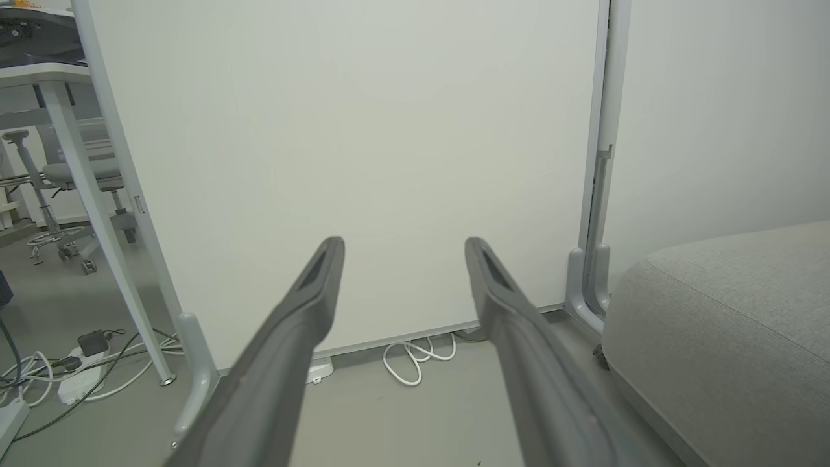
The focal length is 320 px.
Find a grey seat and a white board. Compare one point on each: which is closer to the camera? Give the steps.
Grey seat: at (716, 338), depth ≈ 41.4 cm
White board: at (373, 122), depth ≈ 64.4 cm
Comparison: 41.4 < 64.4
Closer to the camera: grey seat
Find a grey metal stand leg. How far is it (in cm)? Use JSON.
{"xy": [194, 344], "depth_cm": 70.7}
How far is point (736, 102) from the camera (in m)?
0.788
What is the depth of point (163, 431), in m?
0.682
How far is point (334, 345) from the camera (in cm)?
78.4
